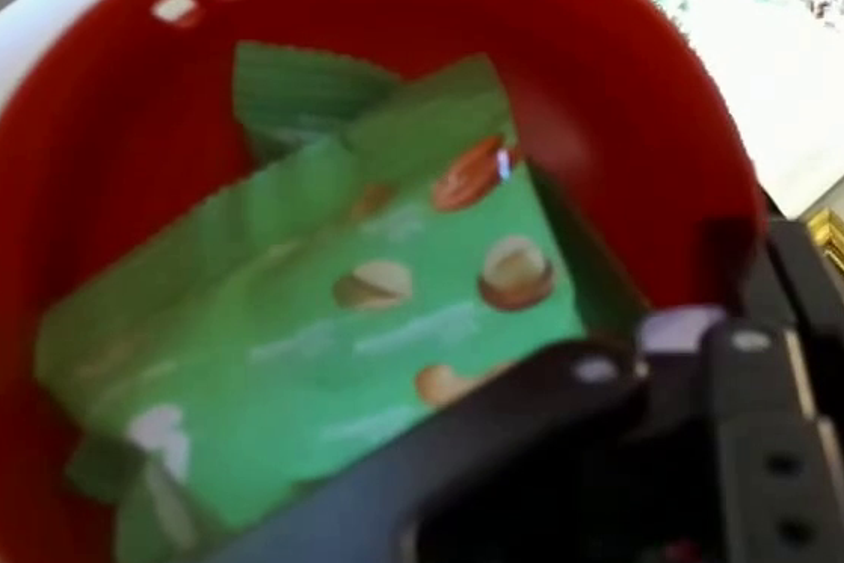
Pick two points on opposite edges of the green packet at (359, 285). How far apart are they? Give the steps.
True span: about 6.9 cm
Edges: (97, 436), (533, 186)
Span in pixels = sqrt((533 - 97)^2 + (436 - 186)^2) = 503 px
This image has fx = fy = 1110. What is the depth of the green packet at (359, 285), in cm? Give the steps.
Distance from the camera = focal length * true span / span in pixels = 1110 * 6.9 / 503 = 15.2 cm
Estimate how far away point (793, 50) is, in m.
2.20
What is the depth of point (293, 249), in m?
0.16
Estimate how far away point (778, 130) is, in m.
2.15
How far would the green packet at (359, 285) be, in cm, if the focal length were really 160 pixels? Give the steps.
Distance from the camera = focal length * true span / span in pixels = 160 * 6.9 / 503 = 2.2 cm
